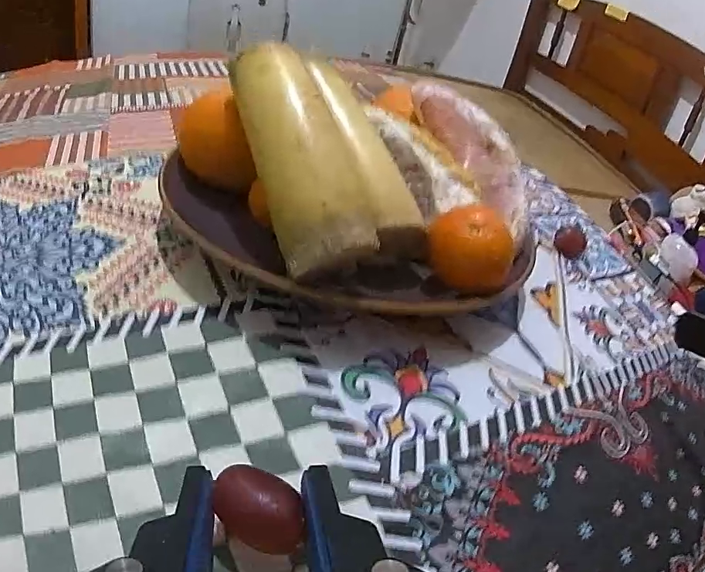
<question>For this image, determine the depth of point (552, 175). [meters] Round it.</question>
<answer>1.02 m.</answer>
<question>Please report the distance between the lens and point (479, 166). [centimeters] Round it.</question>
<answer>23 cm.</answer>
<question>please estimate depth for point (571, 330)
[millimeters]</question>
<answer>236 mm.</answer>
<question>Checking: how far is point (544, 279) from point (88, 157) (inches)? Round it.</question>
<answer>25 in.</answer>
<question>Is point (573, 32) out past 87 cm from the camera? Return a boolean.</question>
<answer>True</answer>
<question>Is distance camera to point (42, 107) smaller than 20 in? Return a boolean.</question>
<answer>False</answer>
